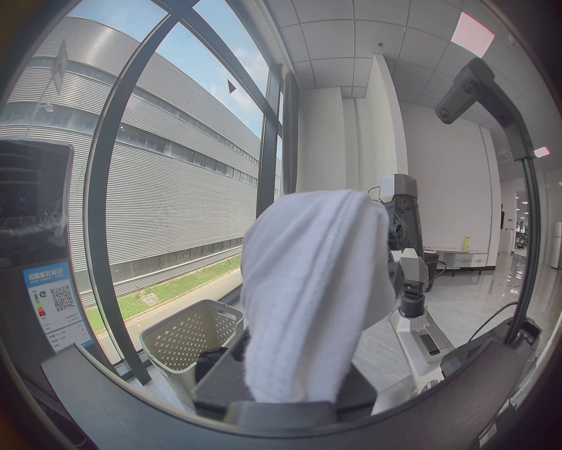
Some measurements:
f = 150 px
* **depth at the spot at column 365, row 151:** 187 cm
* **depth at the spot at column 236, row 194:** 123 cm
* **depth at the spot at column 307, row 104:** 188 cm
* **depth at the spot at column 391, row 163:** 126 cm
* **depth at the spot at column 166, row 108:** 55 cm
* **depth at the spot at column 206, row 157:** 88 cm
